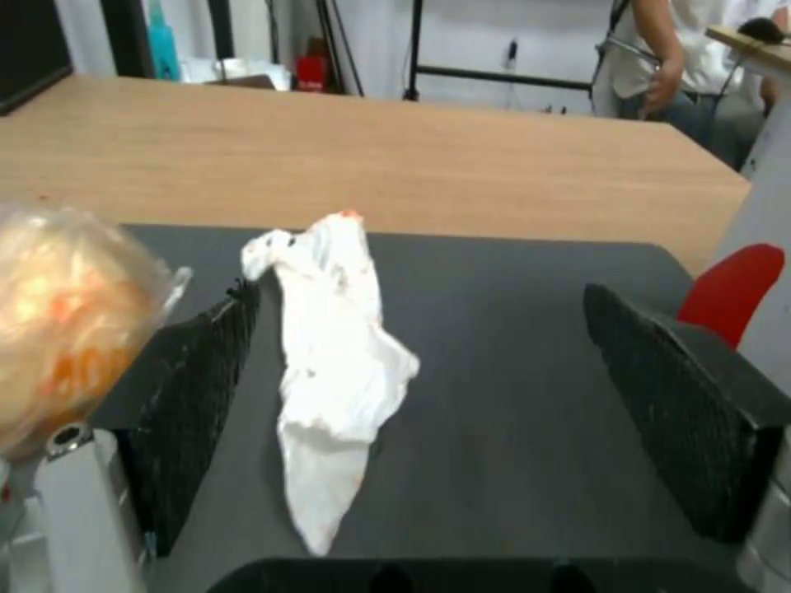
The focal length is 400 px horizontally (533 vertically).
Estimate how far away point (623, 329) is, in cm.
10.8
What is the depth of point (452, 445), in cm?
19.3
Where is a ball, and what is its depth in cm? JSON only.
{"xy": [67, 321], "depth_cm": 16.2}
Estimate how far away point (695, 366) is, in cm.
8.3
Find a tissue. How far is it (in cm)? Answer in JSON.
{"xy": [334, 361], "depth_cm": 19.3}
